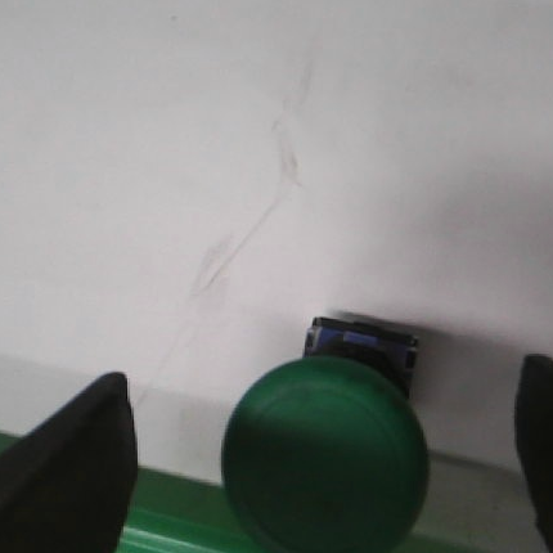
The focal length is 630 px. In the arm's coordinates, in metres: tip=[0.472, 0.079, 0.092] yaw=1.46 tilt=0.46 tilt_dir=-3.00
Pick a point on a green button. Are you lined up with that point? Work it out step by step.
Green button: at (326, 454)
Where the gripper would land: (335, 413)
Gap right in the image ≈ -0.002 m
Gap up in the image ≈ -0.007 m
Image right, in the arm's axes = (cos(yaw), sin(yaw)) = (cos(1.46), sin(1.46)) = (0.111, 0.994)
Image up, in the arm's axes = (-sin(yaw), cos(yaw)) = (-0.994, 0.111)
Move = gap right · image right + gap up · image up = -0.002 · (0.111, 0.994) + (-0.007) · (-0.994, 0.111) = (0.007, -0.003) m
Goal = tip + move = (0.472, 0.079) + (0.007, -0.003) = (0.479, 0.076) m
Distance to move = √(0.007² + (-0.003)²) = 0.008 m
Lined up (within 0.02 m)? 0.008 < 0.02, so yes
